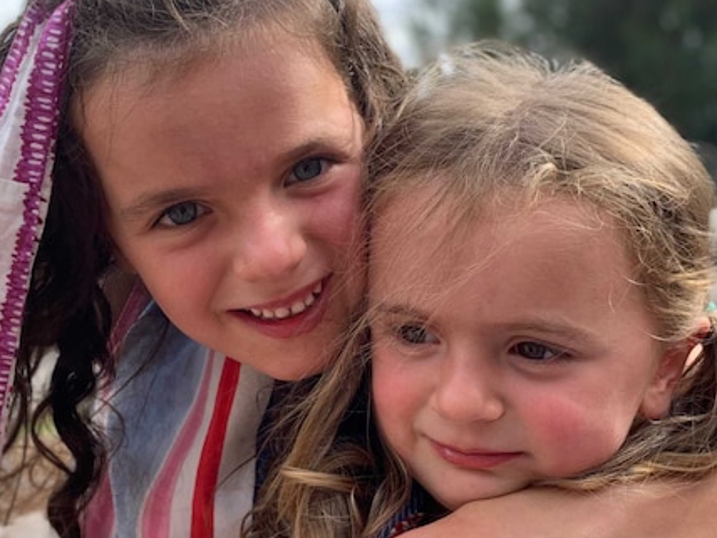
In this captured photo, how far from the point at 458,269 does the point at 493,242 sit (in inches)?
1.2

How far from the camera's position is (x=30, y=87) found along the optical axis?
104cm

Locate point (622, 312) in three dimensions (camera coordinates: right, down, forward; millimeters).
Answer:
(179, 30, 922)

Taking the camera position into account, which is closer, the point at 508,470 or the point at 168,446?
the point at 508,470

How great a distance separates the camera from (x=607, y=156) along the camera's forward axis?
0.94 metres

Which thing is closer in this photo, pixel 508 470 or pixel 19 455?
pixel 508 470

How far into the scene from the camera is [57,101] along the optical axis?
1044mm

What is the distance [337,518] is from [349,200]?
240 millimetres

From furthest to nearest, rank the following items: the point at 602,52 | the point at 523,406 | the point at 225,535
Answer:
the point at 602,52 → the point at 225,535 → the point at 523,406

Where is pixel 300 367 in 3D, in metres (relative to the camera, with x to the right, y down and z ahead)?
(-0.04, 0.08, 1.04)

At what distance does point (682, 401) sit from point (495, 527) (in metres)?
0.21

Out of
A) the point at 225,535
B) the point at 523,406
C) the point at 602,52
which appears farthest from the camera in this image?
the point at 602,52

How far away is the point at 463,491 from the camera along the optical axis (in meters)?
0.94

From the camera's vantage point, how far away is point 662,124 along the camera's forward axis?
1.01 meters

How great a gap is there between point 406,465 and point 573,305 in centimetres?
17

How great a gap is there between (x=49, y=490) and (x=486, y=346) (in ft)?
1.81

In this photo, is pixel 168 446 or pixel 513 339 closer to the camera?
pixel 513 339

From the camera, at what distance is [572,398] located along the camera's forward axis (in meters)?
0.90

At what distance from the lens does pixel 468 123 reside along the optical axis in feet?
3.21

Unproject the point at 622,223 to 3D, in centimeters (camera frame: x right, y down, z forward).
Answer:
(18, -3, 92)

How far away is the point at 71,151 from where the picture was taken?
108cm

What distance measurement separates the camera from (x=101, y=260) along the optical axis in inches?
46.0

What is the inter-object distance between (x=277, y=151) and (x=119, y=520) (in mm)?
383
